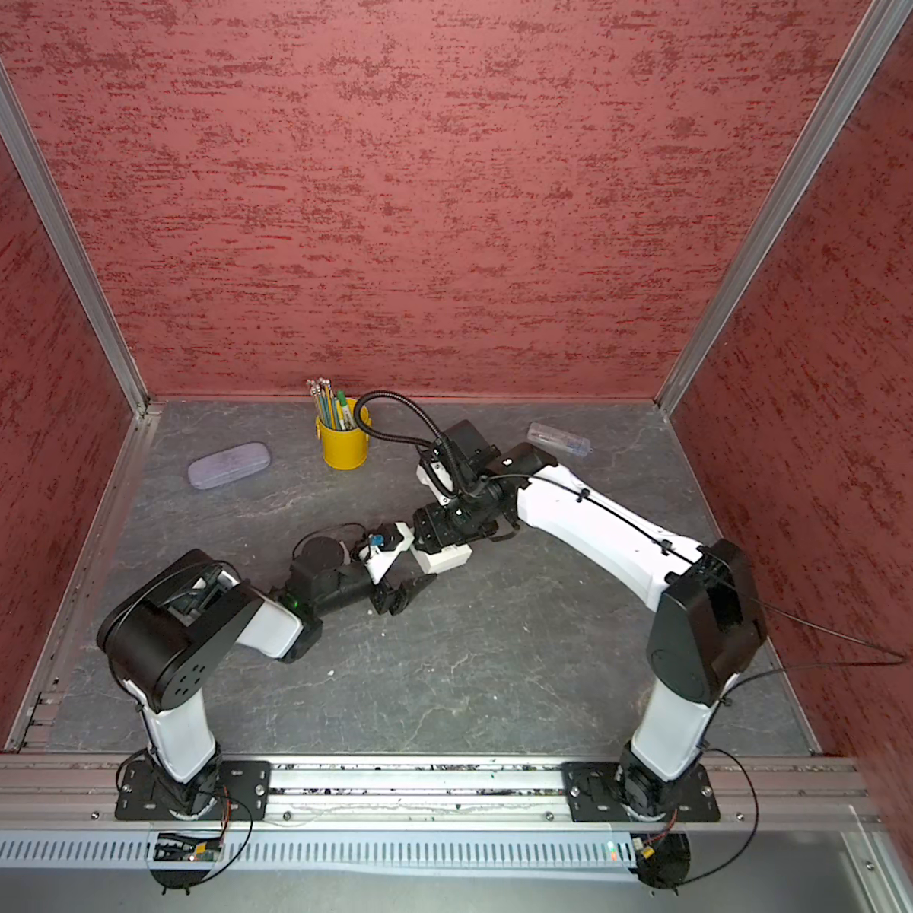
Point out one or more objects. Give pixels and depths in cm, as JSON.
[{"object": "purple glasses case", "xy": [214, 468], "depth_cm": 107.4}]
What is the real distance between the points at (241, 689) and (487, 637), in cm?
39.7
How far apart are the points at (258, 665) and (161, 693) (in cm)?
42.0
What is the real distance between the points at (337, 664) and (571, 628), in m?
0.388
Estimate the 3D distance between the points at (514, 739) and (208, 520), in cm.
64.2
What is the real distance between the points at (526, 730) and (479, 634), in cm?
15.3
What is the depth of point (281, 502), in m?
1.066
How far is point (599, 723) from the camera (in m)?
0.820
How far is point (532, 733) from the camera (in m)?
0.811
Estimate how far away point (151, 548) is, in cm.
100.2
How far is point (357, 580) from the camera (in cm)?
79.4
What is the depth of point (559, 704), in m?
0.834
